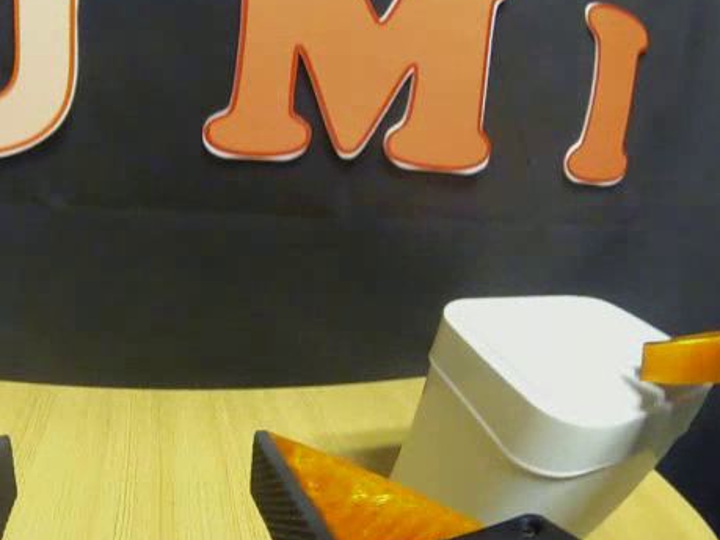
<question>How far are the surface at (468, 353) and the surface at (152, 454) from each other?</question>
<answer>Roughly 38.2 cm in a straight line.</answer>
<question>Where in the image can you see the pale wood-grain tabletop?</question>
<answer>(126, 531)</answer>
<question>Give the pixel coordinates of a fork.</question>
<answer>I'd need a view that shows the fork, and this one doesn't.</answer>
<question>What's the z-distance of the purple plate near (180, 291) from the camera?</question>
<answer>There isn't a purple plate in this view.</answer>
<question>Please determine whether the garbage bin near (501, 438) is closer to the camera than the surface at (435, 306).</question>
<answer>Yes.</answer>
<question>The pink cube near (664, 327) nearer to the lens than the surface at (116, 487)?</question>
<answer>I don't see any pink cube in this image.</answer>
